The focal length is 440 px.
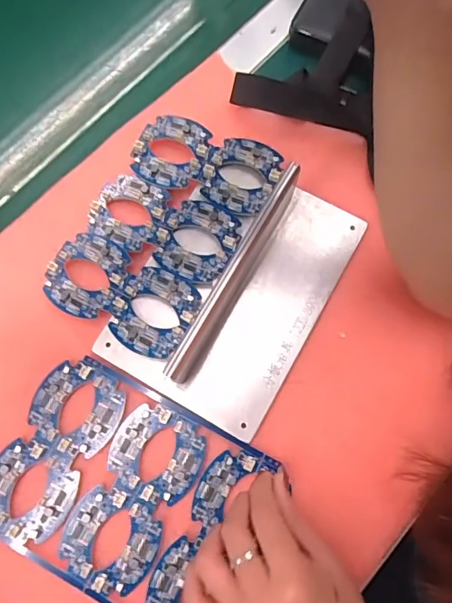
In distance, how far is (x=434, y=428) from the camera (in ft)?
1.10

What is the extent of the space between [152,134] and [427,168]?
0.24m

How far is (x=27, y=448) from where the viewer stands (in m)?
0.33

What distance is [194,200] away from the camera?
0.37 metres

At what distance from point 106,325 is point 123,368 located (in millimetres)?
36

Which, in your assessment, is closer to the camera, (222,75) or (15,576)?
(15,576)

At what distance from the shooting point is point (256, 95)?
38.6cm

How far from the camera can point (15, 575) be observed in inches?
12.17

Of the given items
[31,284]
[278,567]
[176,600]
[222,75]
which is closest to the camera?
[278,567]

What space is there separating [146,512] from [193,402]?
3.33 inches

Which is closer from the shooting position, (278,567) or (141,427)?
(278,567)

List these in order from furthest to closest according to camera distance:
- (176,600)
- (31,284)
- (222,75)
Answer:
1. (222,75)
2. (31,284)
3. (176,600)

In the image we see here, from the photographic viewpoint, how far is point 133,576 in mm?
310

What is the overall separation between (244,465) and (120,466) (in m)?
0.09

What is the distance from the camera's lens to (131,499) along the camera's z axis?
32.2 cm

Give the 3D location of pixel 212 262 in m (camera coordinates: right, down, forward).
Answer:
(-0.011, -0.031, 0.348)

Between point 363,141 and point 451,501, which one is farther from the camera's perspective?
point 363,141

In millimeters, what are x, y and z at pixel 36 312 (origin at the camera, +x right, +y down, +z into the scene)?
(-154, 9, 359)

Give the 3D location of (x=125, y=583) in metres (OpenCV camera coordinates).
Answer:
(-0.070, 0.197, 0.309)

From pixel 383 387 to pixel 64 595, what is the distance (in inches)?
10.86

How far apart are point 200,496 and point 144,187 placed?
24.9cm

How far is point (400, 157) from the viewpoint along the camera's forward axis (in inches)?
9.57

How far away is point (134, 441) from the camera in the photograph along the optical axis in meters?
0.33
